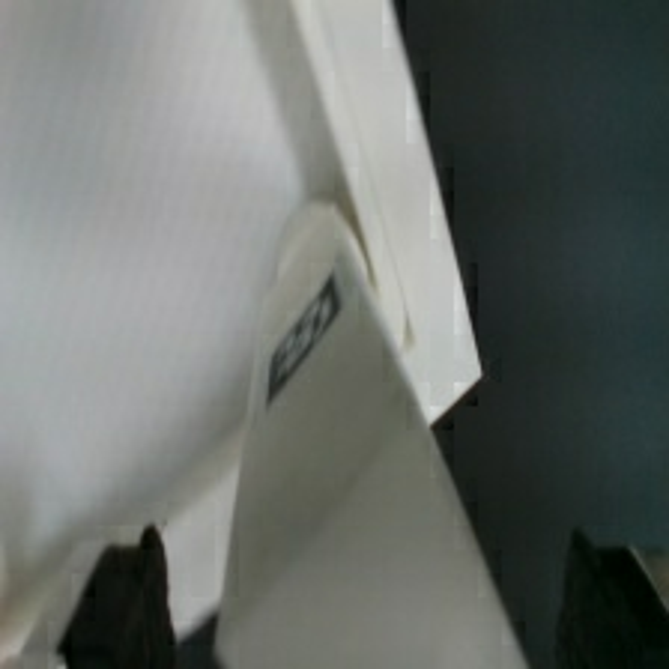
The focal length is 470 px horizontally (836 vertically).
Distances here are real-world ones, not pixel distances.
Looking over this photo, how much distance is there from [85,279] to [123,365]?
0.078 ft

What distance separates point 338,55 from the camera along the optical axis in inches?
6.24

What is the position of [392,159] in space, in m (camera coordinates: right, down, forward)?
(0.019, -0.034, 0.166)

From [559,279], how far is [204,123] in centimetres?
15.8

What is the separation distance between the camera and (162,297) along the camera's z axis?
7.52 inches

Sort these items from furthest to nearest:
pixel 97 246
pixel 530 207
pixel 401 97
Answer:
pixel 530 207 > pixel 97 246 > pixel 401 97

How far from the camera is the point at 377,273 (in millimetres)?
173

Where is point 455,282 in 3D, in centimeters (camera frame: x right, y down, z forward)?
(4.4, -1.0, 17.7)

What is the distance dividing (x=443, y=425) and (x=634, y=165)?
106mm

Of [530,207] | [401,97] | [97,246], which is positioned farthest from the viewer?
[530,207]

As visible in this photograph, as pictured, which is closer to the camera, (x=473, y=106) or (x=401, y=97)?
(x=401, y=97)

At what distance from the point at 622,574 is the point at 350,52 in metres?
0.12

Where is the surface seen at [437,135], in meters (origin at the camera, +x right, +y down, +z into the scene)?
(0.041, -0.045, 0.195)

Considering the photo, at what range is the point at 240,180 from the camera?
18.8 cm

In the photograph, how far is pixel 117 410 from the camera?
0.642 ft

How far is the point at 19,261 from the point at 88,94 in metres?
0.05

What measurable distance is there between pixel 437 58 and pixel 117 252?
0.13 meters

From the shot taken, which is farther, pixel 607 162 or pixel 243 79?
pixel 607 162

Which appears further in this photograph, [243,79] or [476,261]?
[476,261]

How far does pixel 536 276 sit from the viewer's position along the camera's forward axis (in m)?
0.21

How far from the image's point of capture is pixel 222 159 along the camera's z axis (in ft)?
0.61

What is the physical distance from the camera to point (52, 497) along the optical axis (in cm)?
19.8

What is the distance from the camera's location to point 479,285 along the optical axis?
208 mm
